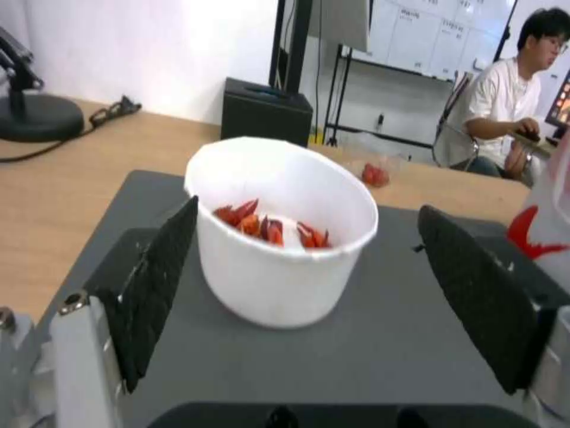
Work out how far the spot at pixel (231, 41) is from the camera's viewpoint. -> 27.0 in
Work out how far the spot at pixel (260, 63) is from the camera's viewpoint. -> 28.0 in
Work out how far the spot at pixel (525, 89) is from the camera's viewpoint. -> 75.9 in
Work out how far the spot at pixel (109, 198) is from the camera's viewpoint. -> 16.8 in
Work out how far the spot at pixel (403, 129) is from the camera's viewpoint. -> 129.7 in
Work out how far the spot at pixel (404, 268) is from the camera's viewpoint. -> 17.8 in
